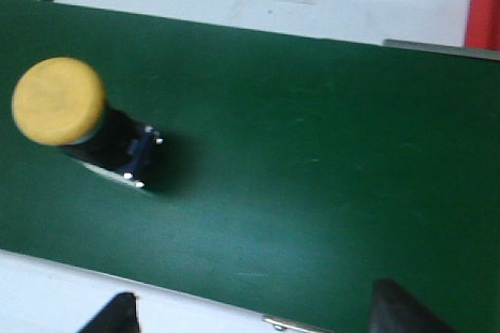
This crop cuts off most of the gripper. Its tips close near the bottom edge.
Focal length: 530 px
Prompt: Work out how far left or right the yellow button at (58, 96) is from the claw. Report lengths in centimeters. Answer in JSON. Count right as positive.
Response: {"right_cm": -7.6}

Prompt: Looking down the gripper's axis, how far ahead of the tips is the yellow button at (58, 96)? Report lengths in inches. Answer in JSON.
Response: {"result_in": 4.0}

